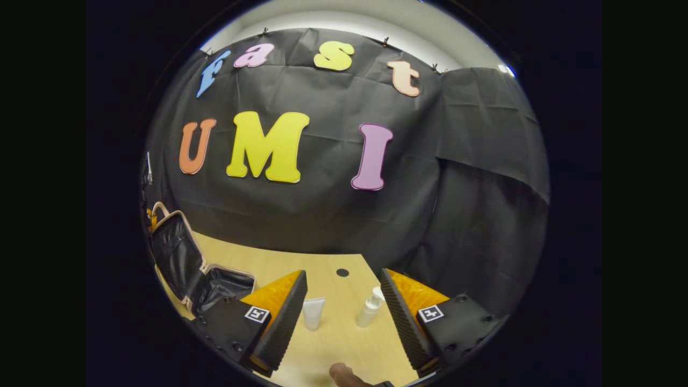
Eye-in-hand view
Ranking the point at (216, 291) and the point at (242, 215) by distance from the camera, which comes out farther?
The point at (242, 215).
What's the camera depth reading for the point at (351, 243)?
0.860 metres.
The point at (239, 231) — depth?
0.704 metres.
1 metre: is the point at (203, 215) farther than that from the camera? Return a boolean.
False
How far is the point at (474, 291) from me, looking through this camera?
0.631 metres.
